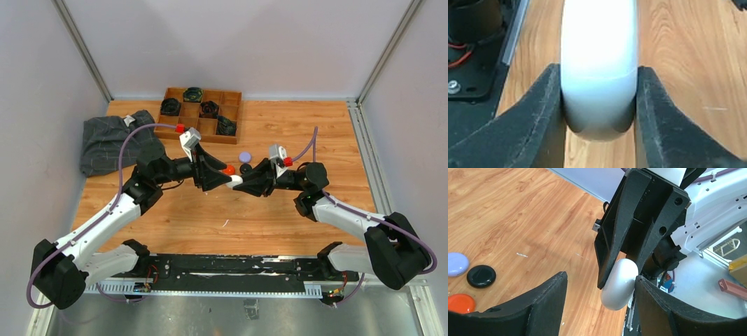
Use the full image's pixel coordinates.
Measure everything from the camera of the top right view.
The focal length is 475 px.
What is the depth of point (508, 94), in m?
0.480
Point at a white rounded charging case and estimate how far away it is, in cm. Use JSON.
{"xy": [599, 46], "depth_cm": 11.6}
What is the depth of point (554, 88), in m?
0.123
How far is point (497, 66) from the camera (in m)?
0.504
